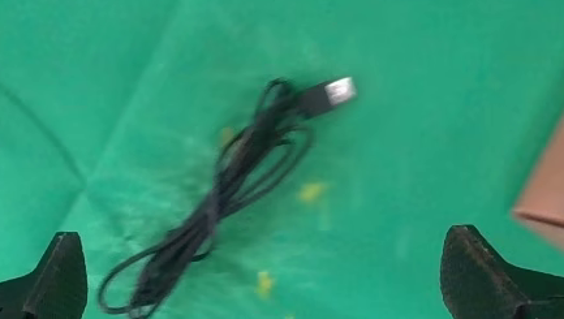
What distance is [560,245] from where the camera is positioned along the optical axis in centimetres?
38.4

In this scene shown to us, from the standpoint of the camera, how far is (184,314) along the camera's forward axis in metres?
0.295

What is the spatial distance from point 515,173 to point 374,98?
11.4 cm

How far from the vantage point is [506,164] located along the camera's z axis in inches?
14.59

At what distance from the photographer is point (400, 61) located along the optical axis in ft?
1.097

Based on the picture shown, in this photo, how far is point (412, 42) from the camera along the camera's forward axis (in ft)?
1.104

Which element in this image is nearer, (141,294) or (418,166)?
(141,294)

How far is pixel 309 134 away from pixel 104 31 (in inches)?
4.66

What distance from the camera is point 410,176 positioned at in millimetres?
343

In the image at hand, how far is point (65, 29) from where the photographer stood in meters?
0.261

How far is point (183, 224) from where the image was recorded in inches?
11.33

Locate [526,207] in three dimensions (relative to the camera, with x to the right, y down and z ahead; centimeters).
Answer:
(15.2, 3.1, 37.1)

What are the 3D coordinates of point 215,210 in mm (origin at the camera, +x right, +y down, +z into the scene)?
(-35, 26, 291)

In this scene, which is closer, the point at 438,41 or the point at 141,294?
the point at 141,294

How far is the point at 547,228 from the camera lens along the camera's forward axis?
367 mm

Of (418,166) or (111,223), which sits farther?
(418,166)

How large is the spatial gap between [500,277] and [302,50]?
0.675 ft

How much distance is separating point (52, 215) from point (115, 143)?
0.151ft

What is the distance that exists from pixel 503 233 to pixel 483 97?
0.290ft

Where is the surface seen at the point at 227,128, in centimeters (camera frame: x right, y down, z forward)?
(-2.9, -1.6, 29.6)

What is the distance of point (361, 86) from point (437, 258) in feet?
0.385
